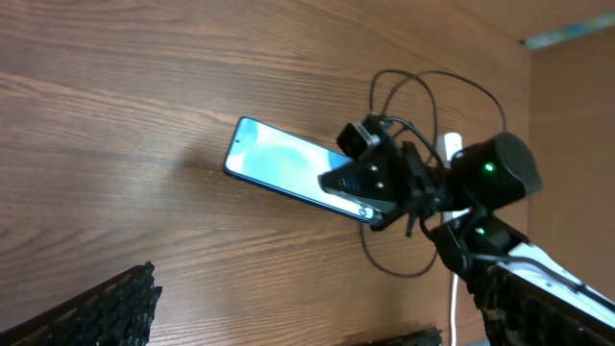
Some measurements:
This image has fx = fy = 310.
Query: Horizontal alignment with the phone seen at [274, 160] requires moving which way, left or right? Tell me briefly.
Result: Left, as far as I can tell.
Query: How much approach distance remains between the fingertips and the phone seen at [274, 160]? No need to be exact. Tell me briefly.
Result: Looks like 21 centimeters.
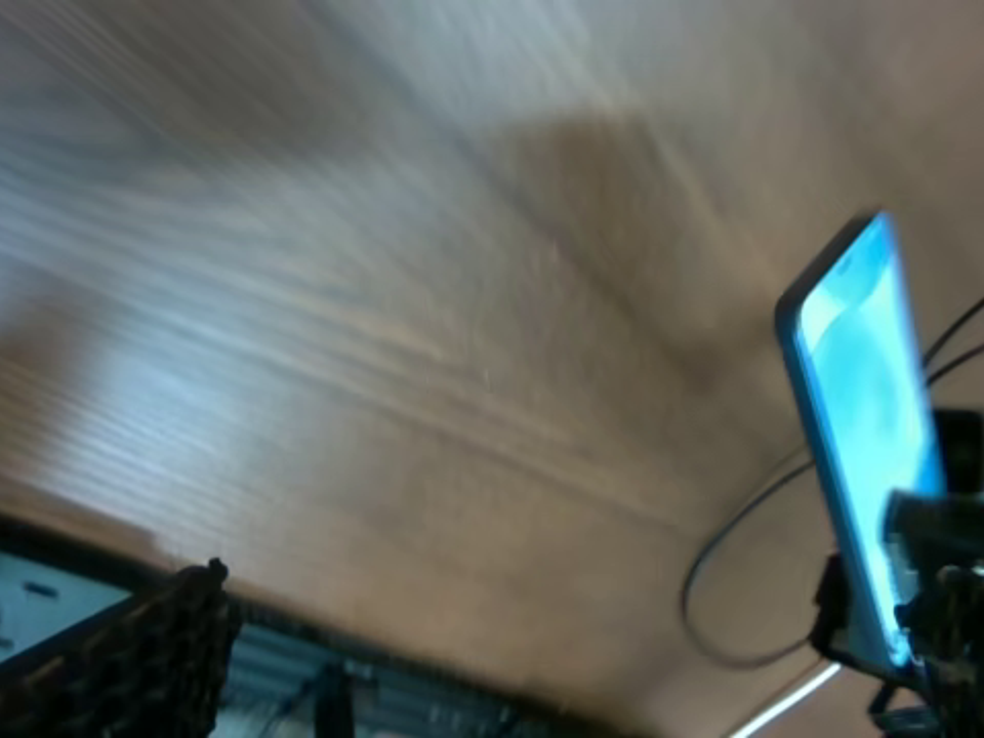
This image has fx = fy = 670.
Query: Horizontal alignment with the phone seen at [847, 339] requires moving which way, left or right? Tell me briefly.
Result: Right, as far as I can tell.
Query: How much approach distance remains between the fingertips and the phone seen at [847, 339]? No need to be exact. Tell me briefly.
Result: Looks like 12 centimeters.
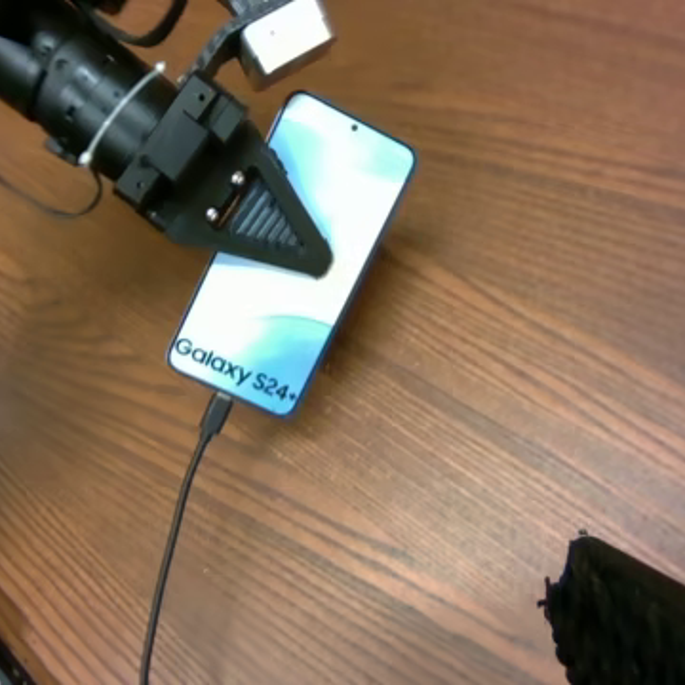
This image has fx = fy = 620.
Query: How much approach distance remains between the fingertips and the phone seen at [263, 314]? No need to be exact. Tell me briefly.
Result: Looks like 24 centimeters.
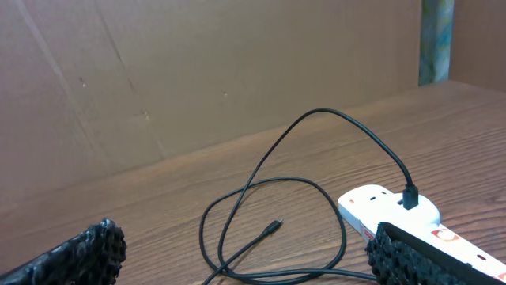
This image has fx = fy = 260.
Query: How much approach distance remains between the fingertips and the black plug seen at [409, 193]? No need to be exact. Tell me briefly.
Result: Looks like 14 centimeters.
